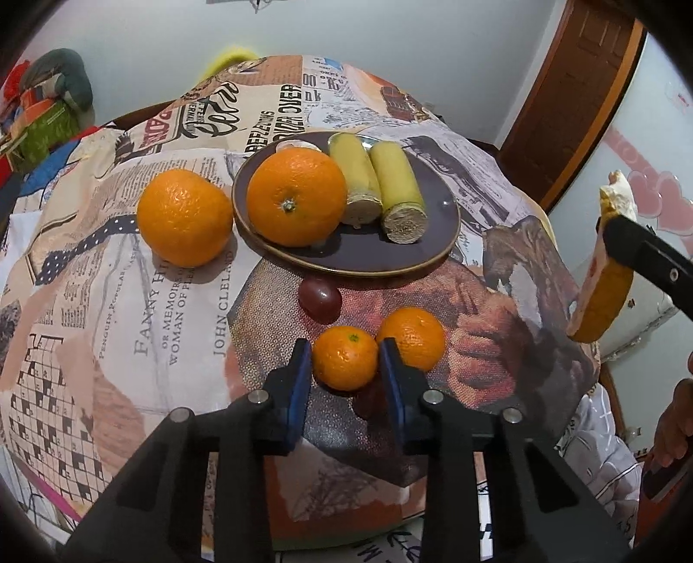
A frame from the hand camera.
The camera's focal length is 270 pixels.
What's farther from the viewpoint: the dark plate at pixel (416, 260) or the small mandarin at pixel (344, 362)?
The dark plate.
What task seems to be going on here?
A gripper seems to be picking up a small orange fruit, perhaps to move it to the plate.
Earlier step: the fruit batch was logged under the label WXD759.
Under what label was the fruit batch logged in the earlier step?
The fruit batch was logged under the label WXD759.
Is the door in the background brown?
Yes, it is brown.
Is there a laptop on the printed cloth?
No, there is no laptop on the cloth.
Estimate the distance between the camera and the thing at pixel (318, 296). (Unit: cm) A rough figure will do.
15 centimetres.
